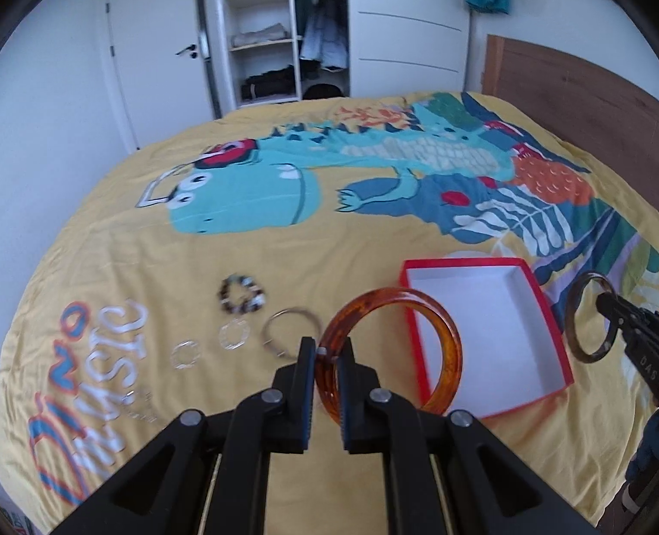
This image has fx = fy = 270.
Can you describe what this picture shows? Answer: A black gripper holds an amber-brown bangle over a bed with a yellow dinosaur-print cover, where other pieces of jewellery and an open red and white box lie, while a second gripper at the right holds a dark bangle.
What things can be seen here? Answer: There are bangles, a beaded bracelet, smaller pieces of jewellery, an open box, two black grippers, a bed with a printed cover, a wooden headboard, a white door and a wardrobe with clothes.
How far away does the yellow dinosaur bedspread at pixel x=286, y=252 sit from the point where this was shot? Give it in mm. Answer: 391 millimetres
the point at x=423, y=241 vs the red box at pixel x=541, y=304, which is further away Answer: The point at x=423, y=241
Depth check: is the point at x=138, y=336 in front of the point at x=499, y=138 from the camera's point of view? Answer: Yes
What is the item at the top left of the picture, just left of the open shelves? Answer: It is a white door with a dark handle.
